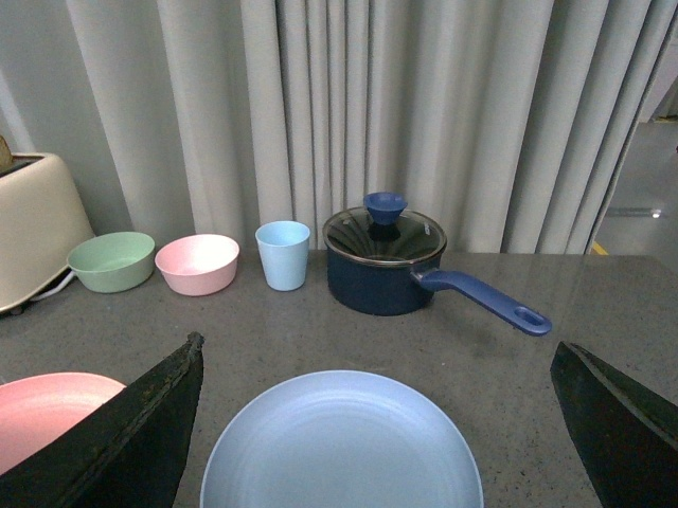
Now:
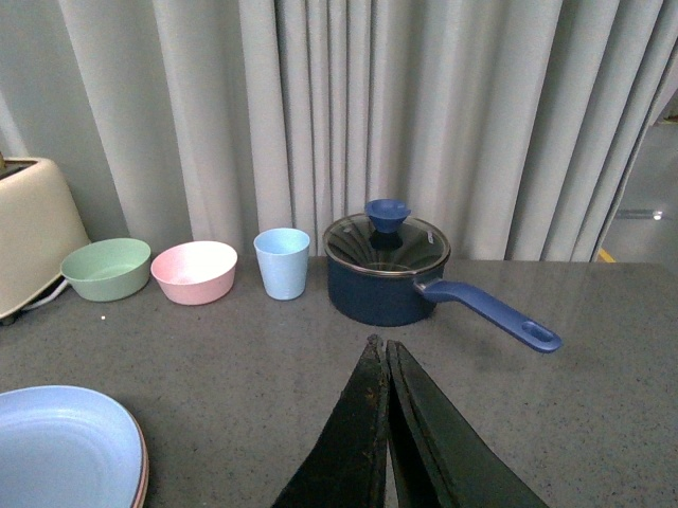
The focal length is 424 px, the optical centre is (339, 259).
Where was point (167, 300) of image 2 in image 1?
[171, 290]
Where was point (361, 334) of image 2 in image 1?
[360, 323]
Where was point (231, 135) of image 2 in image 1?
[233, 131]
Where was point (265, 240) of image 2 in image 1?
[266, 233]
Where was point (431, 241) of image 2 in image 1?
[428, 233]
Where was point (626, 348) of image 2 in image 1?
[617, 336]
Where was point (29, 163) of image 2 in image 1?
[35, 158]
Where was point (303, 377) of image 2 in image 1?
[304, 363]
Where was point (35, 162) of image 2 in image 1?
[41, 157]
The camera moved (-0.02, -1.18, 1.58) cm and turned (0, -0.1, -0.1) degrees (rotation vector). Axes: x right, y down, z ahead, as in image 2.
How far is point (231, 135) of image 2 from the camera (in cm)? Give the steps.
In image 1: (233, 131)
Lens distortion: small
Corrected for the turn = (233, 131) rotated by (0, 0.1, 0.1) degrees = (234, 131)
Parallax in y = 131 - 135 = -4 px, too small to triangulate
Depth by eye: about 62.1 cm
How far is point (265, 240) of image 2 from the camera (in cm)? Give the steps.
In image 1: (266, 233)
Lens distortion: small
Corrected for the turn = (266, 233) rotated by (0, 0.1, 0.1) degrees = (267, 233)
Parallax in y = 233 - 240 = -7 px, too small to triangulate
Depth by eye: about 59.8 cm
